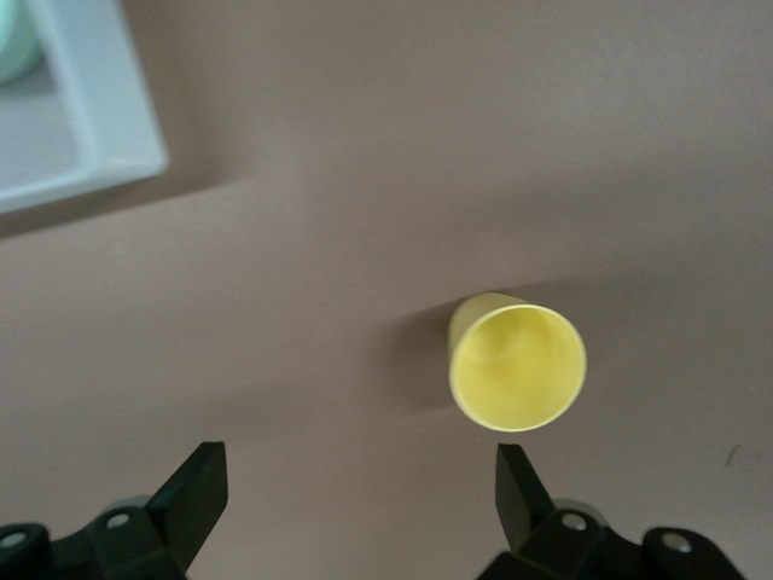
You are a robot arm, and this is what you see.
**Please report the distance between the fingertips and the cup seen at (516, 369).
A. 10.1 centimeters
B. 19.0 centimeters
C. 35.9 centimeters
D. 67.9 centimeters**
B. 19.0 centimeters

